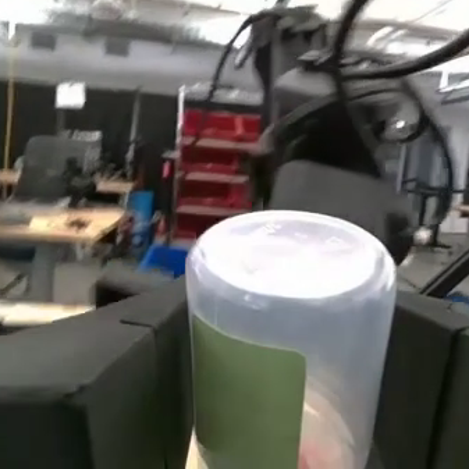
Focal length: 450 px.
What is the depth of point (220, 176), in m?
3.894
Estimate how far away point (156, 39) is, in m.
4.354
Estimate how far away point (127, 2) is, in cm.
425.5
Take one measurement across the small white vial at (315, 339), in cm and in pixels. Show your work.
Actual span ≈ 3.6 cm
Endpoints: (191, 339), (388, 339)
Span in pixels = 388 − 191 = 197 px
